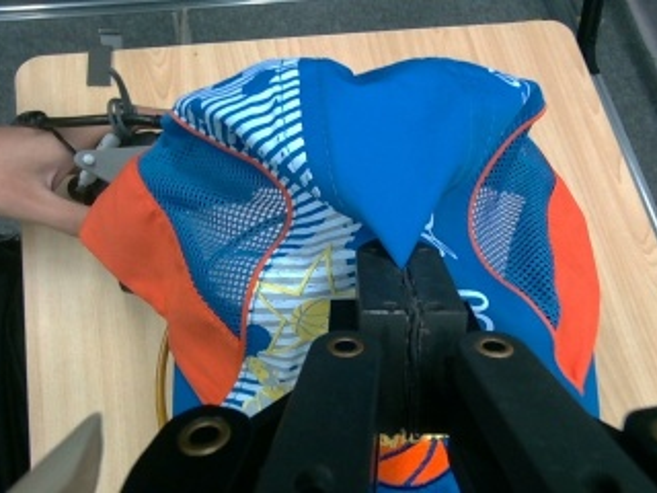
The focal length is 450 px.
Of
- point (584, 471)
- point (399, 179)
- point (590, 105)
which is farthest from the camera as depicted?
point (590, 105)

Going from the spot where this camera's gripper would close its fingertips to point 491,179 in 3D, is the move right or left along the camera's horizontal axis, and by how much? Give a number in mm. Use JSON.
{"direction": "right", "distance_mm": 37}

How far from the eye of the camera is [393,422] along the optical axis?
0.083m

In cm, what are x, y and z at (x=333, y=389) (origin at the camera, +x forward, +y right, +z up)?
(6.3, 0.1, -2.0)

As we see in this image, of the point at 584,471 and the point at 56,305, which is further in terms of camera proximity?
the point at 56,305

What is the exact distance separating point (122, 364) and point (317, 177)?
1.045 feet

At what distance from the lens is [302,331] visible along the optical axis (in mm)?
128

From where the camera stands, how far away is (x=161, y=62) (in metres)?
0.446

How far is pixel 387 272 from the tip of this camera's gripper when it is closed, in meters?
0.014

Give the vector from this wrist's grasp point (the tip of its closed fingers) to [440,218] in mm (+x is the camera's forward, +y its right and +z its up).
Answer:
(23, 18, 17)

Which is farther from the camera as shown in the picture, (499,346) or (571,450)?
(499,346)

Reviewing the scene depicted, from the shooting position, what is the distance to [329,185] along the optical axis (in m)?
0.111

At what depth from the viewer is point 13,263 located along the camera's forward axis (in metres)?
0.434

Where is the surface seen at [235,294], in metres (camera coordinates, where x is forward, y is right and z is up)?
(0.136, -0.028, -0.015)

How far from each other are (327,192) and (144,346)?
311mm

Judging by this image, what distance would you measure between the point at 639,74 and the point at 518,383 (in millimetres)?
1653

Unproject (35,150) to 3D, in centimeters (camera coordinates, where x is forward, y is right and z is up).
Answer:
(30.1, -19.0, 6.2)

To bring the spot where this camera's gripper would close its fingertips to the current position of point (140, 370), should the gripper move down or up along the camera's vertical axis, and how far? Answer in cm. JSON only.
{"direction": "down", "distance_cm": 9.1}

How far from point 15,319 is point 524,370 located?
45.5 cm

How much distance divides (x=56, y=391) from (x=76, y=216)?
15.0cm

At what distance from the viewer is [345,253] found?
0.122m

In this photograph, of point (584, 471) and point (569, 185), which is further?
point (569, 185)

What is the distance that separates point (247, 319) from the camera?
0.440 ft

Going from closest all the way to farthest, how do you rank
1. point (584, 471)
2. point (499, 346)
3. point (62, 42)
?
point (584, 471), point (499, 346), point (62, 42)

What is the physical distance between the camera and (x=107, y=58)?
0.441 metres

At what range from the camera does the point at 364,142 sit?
11.4cm

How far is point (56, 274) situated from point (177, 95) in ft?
0.640
